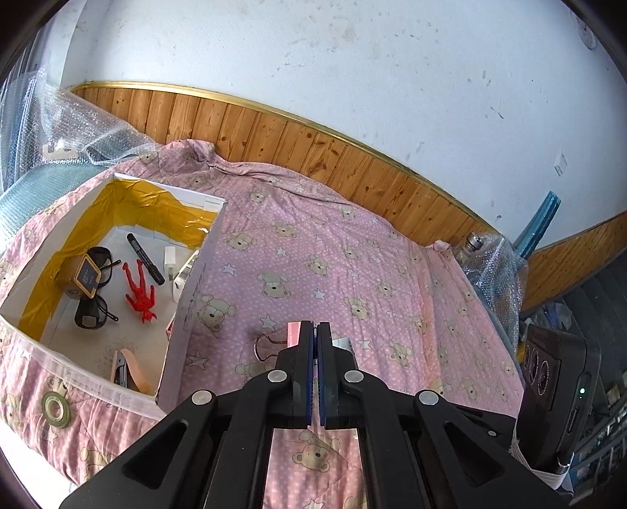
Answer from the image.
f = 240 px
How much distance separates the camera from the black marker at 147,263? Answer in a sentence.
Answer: I'd say 32.8 centimetres.
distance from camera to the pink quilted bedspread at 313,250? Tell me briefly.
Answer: 56.1 centimetres, roughly.
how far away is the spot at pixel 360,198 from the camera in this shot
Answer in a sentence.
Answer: The depth is 76.7 centimetres.
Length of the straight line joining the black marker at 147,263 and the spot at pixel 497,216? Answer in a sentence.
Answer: I get 115.5 centimetres.
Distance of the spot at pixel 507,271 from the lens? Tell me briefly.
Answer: Approximately 78.4 centimetres.
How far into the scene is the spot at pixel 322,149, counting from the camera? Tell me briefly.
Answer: Roughly 66.6 centimetres from the viewpoint.
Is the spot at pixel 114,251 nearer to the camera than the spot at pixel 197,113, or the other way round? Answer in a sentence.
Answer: The spot at pixel 114,251 is in front.
